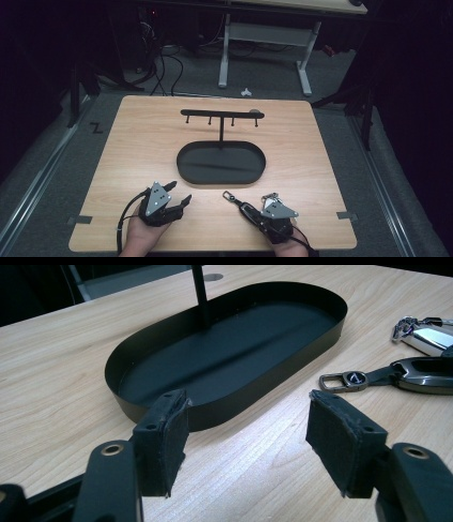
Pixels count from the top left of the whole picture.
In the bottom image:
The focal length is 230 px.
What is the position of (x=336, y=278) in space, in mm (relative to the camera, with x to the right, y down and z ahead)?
(203, -214, 428)

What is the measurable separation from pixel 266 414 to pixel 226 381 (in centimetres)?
5.7

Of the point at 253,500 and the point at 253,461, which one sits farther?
the point at 253,461

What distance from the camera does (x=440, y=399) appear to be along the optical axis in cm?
20.1

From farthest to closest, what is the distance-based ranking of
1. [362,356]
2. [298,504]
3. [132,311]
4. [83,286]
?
[83,286]
[132,311]
[362,356]
[298,504]

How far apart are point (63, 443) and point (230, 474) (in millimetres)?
146

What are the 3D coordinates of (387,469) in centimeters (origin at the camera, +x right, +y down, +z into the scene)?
(4.6, 2.1, 6.6)

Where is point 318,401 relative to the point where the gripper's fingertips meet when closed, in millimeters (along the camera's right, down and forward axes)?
(27, -4, -22)

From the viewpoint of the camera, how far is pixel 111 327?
13.68 inches

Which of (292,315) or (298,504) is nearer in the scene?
(298,504)

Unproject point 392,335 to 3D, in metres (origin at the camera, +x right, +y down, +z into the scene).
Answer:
(0.201, -0.071, 0.278)

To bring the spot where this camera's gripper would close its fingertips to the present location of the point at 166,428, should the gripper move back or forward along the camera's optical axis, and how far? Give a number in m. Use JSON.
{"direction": "back", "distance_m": 0.040}

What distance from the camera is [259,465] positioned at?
0.169m

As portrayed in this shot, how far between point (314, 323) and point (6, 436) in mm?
355

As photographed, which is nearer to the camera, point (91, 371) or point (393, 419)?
point (393, 419)

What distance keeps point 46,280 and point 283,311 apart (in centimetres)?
142.5

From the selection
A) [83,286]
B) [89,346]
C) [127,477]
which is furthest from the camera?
[83,286]

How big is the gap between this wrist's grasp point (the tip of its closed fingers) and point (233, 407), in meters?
0.081

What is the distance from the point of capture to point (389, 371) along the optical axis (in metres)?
0.211

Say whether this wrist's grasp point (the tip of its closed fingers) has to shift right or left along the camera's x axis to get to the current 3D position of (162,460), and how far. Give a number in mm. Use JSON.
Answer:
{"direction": "left", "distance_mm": 30}

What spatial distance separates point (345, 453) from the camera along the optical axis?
75 millimetres

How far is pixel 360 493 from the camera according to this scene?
0.074m

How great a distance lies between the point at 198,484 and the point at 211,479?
10 millimetres

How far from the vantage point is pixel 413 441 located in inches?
6.83

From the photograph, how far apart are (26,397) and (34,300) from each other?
1.264m

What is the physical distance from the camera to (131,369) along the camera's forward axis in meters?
0.259

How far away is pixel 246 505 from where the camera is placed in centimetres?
15.0
